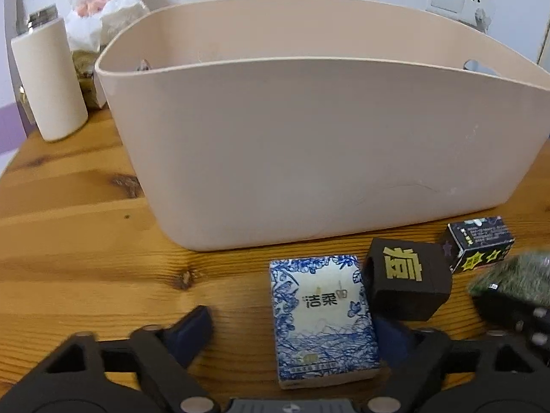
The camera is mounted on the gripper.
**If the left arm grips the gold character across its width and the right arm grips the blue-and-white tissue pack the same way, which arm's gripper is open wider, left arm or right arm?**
right arm

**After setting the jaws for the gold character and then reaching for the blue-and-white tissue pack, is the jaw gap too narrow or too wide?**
too narrow

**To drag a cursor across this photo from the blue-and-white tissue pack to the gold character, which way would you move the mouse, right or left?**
right

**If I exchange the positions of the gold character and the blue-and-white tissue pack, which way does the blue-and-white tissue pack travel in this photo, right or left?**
right

